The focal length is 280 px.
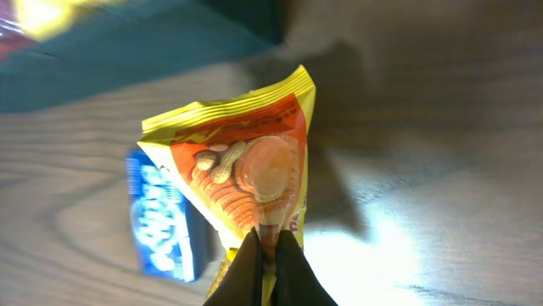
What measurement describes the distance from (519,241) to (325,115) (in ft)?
0.318

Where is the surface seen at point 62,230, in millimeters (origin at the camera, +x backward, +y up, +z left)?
(-223, -64, 169)

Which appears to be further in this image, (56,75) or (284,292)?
(56,75)

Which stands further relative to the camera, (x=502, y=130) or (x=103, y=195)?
(x=103, y=195)

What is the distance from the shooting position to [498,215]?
0.115m

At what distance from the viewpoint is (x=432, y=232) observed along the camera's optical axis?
0.409 ft

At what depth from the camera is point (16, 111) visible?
0.219 meters

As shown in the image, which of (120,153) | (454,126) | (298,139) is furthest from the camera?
(120,153)

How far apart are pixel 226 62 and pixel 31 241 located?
0.804ft

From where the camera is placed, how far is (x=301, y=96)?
0.338ft

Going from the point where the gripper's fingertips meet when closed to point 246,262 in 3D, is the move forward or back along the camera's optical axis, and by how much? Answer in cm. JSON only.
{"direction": "back", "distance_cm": 2.3}

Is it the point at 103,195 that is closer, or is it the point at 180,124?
the point at 180,124

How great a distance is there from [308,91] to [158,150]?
58 mm

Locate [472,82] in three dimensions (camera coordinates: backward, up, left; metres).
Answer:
(-0.111, 0.028, -0.083)

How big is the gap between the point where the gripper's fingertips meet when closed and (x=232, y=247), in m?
0.013

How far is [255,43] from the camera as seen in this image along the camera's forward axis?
0.459 ft

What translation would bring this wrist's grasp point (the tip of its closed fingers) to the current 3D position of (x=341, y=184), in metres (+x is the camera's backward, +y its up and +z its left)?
(-0.042, 0.019, -0.036)

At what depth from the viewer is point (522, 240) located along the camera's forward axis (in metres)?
0.113

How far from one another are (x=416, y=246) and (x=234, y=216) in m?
0.092

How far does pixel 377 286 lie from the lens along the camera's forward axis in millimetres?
138

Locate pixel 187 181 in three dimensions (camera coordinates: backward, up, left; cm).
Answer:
(-9.3, -1.0, 2.8)

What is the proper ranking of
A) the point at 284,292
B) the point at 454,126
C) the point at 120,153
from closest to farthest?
the point at 284,292 → the point at 454,126 → the point at 120,153

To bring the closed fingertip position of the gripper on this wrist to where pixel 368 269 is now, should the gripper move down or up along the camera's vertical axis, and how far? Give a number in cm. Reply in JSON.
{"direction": "down", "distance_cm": 2.4}

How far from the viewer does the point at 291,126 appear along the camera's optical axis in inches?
3.71

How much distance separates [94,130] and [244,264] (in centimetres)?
17.3

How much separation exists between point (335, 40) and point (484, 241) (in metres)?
0.110

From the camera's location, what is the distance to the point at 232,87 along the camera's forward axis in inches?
5.86
